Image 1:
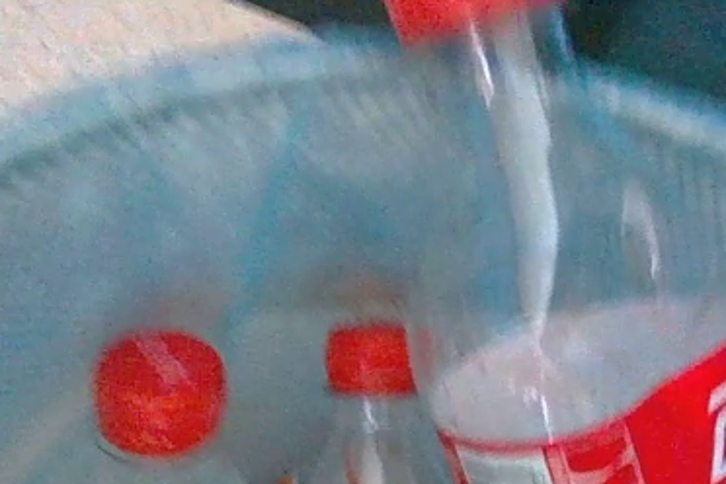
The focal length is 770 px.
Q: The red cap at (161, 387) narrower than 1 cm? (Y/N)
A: N
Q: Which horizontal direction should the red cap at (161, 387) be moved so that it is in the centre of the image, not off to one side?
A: right
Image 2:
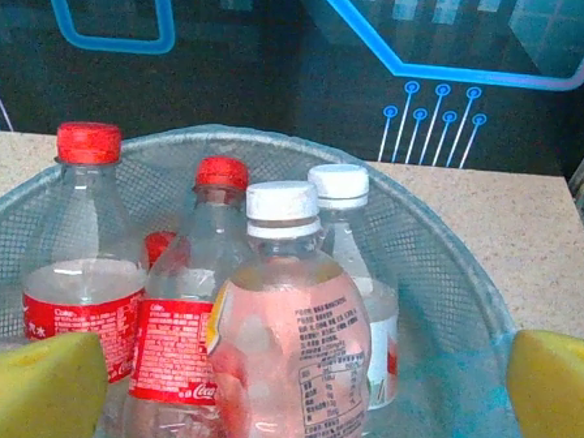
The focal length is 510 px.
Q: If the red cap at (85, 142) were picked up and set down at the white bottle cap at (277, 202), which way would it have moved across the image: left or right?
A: right
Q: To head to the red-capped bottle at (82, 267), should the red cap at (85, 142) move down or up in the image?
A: down
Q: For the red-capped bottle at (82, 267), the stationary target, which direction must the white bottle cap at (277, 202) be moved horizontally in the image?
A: left
